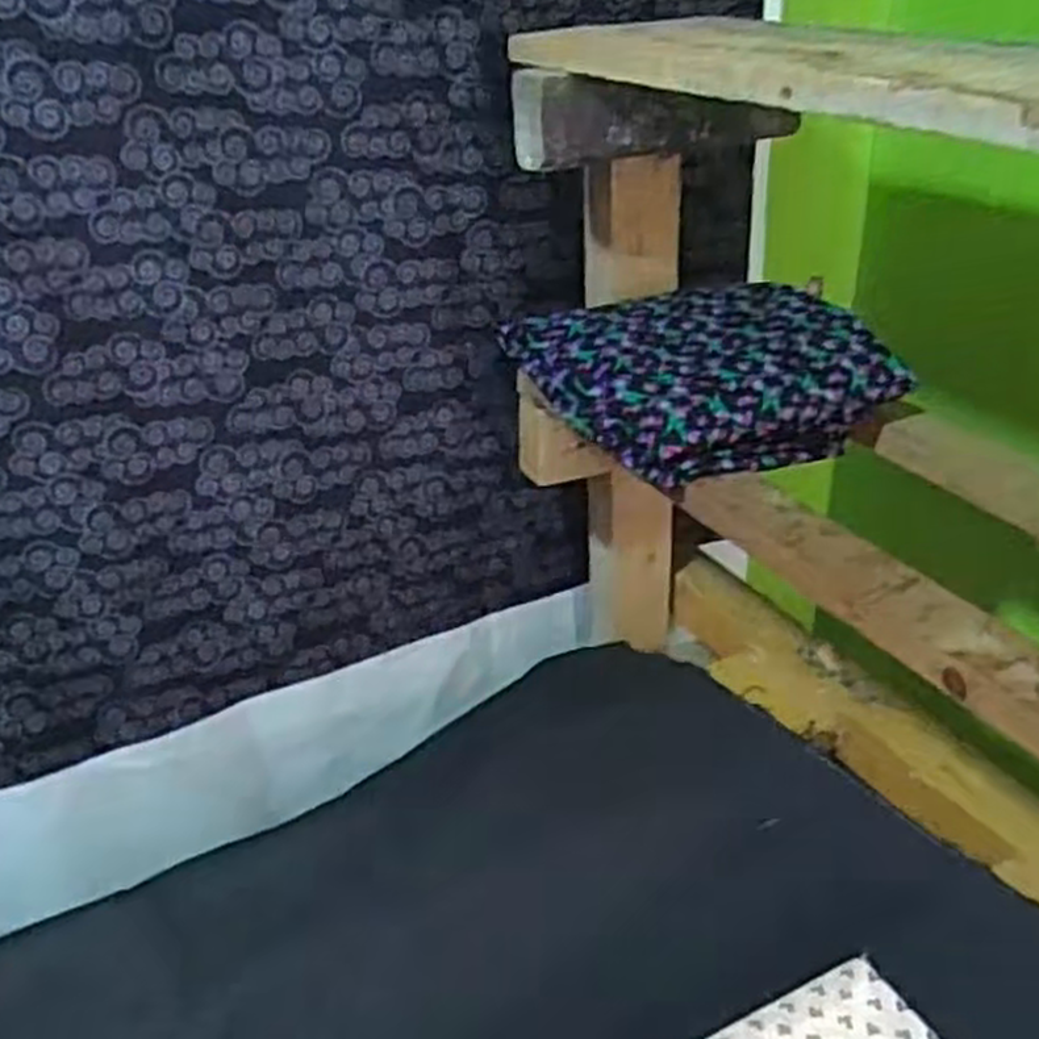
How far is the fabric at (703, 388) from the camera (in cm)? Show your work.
Opposite edges: (497, 330), (912, 388)
Physical size ≈ 26.8 cm
Size in the image = √((912 − 497)² + (388 − 330)²) = 419 px
Focal length ≈ 1030 px
Distance = focal length × physical size / size in the image = 1030 × 26.8 / 419 = 65.9 cm
